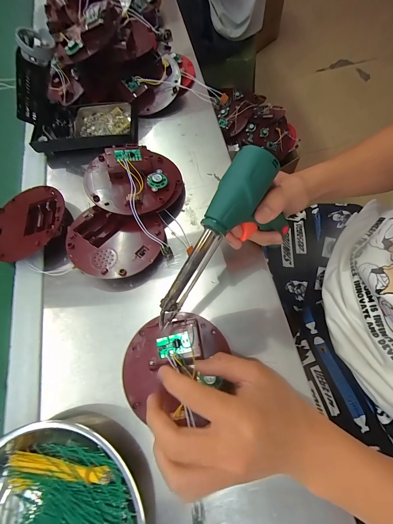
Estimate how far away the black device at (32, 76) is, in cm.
32.4
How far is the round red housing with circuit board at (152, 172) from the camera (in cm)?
33.5
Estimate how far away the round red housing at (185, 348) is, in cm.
26.2
